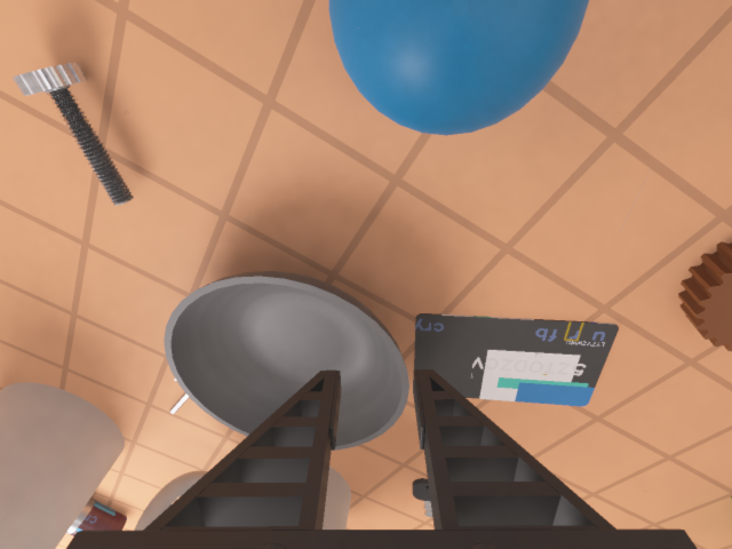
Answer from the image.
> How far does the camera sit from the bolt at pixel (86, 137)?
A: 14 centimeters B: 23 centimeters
A
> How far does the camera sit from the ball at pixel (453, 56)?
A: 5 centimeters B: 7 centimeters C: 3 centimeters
B
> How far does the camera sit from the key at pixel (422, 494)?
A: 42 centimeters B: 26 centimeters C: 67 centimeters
B
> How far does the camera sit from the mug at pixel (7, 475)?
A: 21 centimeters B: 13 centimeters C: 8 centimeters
A
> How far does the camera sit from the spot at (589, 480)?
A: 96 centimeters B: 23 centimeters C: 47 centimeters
B
